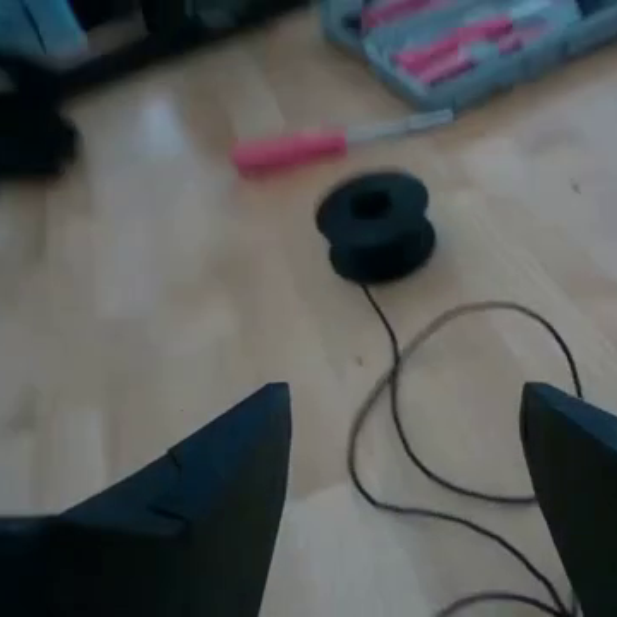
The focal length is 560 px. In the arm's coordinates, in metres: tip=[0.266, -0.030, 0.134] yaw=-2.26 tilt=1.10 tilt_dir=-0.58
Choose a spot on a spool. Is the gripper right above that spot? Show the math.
Spool: at (376, 228)
Spot straight below the gripper: (452, 596)
Offset right in the image ≈ -0.019 m
Offset up in the image ≈ 0.177 m
Image right, in the arm's axes = (cos(yaw), sin(yaw)) = (cos(-2.26), sin(-2.26)) = (-0.636, -0.772)
Image up, in the arm's axes = (-sin(yaw), cos(yaw)) = (0.772, -0.636)
Move = offset right · image right + offset up · image up = -0.019 · (-0.636, -0.772) + 0.177 · (0.772, -0.636) = (0.149, -0.098) m
Target = tip + move = (0.266, -0.030) + (0.149, -0.098) = (0.415, -0.128) m
Distance to move = √(0.149² + (-0.098)²) = 0.178 m
Lined up (within 0.02 m)? 0.178 ≥ 0.02, so no
